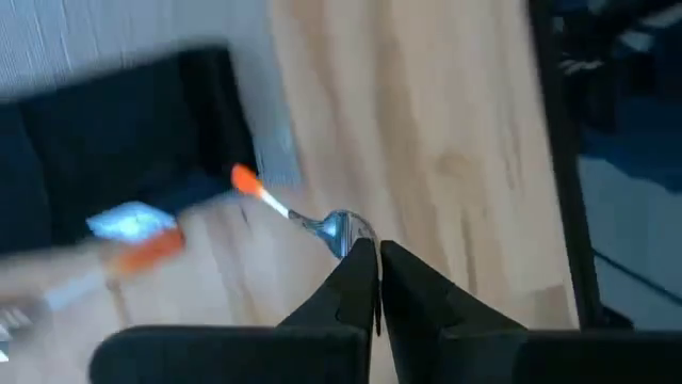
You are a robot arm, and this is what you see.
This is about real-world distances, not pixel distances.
Q: How long would a straight line from point (603, 56) to point (582, 246) be? No need to be exact.
A: roughly 15cm
Q: How far does the camera sit from point (190, 214)? No need to be exact.
A: roughly 26cm
Q: Depth of point (603, 56) from the viewer? No need to be exact.
A: roughly 26cm
Q: Estimate depth: point (315, 107). No need to be exact.
A: roughly 26cm
Q: Does point (582, 246) fall at a range of less than 40cm from the camera? Answer yes or no.
A: yes
Q: Distance of point (558, 82) relative to point (315, 107)? No need to be exact.
A: roughly 19cm
